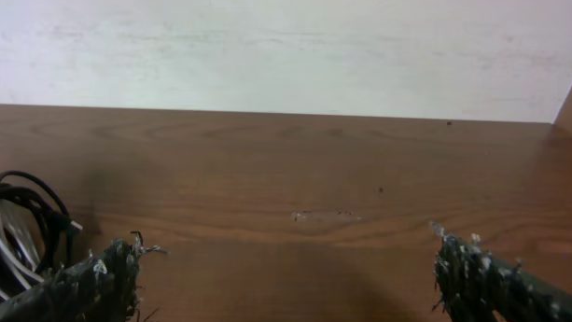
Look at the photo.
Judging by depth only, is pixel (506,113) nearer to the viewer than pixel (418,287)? no
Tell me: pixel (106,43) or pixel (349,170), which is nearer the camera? pixel (349,170)
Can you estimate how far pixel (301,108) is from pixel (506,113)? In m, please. 0.420 meters
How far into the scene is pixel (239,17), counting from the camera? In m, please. 0.527 meters
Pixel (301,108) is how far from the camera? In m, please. 0.615 meters
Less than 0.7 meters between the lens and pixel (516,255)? yes
